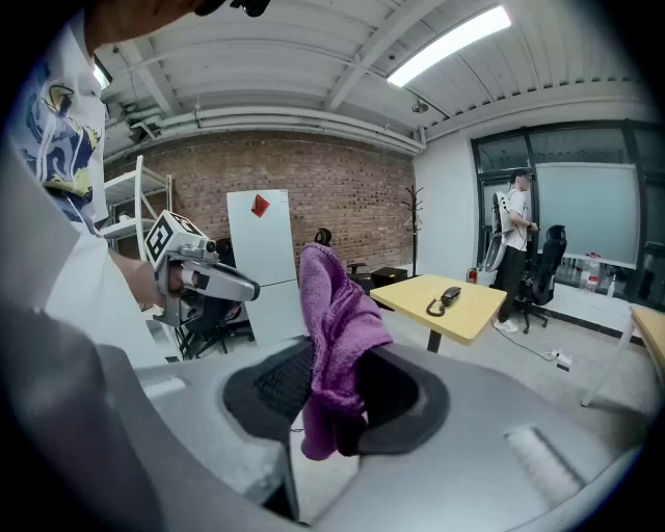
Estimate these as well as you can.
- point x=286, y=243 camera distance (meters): 1.39
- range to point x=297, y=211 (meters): 1.98
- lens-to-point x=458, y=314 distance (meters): 0.57
